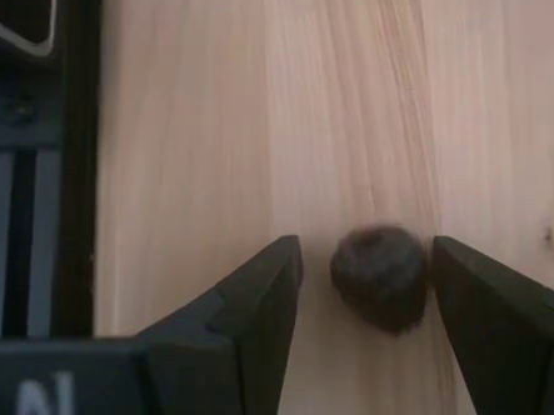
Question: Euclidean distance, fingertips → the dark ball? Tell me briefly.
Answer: Close to 1.1 cm.

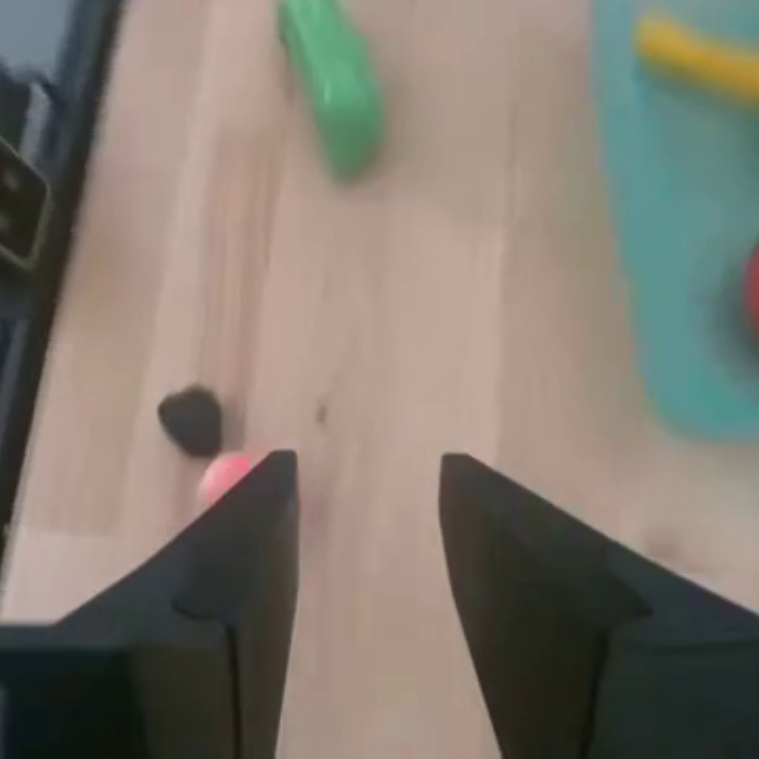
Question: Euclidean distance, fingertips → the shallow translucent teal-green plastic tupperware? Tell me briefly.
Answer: Close to 21.7 cm.

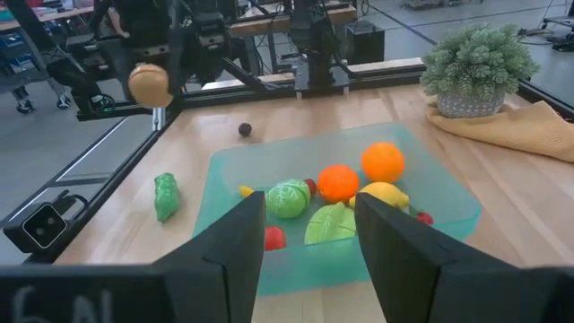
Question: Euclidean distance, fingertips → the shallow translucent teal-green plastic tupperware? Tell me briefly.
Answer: Close to 16.6 cm.

